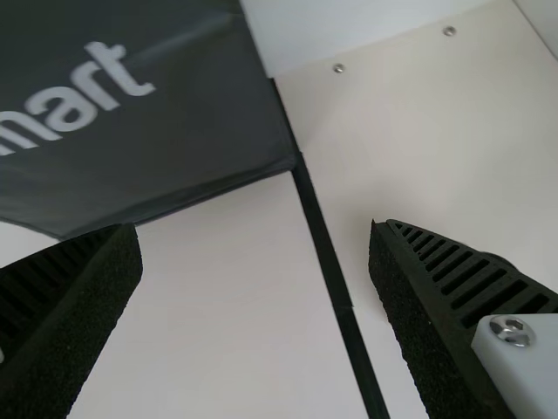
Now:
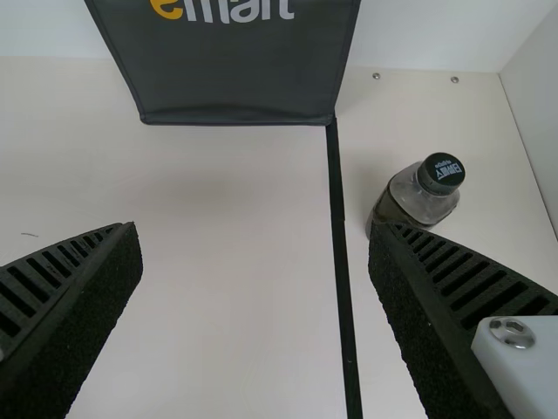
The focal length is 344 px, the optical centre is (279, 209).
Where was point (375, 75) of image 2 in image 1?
[336, 67]
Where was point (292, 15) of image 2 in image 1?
[149, 86]
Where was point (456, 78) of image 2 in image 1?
[450, 29]
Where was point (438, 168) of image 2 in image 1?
hidden
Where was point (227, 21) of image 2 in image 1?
[60, 134]
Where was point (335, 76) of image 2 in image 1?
[269, 118]
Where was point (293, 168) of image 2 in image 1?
[264, 247]
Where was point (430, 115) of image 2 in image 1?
[428, 99]
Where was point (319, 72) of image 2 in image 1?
[244, 125]
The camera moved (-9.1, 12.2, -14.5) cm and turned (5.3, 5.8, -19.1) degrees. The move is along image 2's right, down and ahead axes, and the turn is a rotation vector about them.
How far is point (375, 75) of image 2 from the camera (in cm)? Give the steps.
Match in image 1: (336, 67)
Lens distortion: small
Without the rotation = (336, 67) rotated by (-5.3, -5.8, 19.1) degrees = (336, 124)
Disparity in y = 124 - 75 = 49 px
Pixels from centre = 124 - 209 = -85 px
Depth = (focal length * move down - pixels from centre * move ahead) / disparity = (344 * 12.2 - (-85) * (-14.5)) / 49 = (4196.8 - 1232.5) / 49 = 2964.3 / 49 = 60.5 cm
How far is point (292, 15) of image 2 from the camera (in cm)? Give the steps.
Match in image 1: (149, 86)
Lens distortion: small
Without the rotation = (149, 86) rotated by (-5.3, -5.8, 19.1) degrees = (157, 75)
Disparity in x = 157 - 292 = -135 px
Pixels from centre = 157 - 279 = -122 px
Depth = (focal length * move right - pixels from centre * move ahead) / disparity = (344 * (-9.1) - (-122) * (-14.5)) / (-135) = (-3130.4 - 1769) / (-135) = -4899.4 / (-135) = 36.3 cm
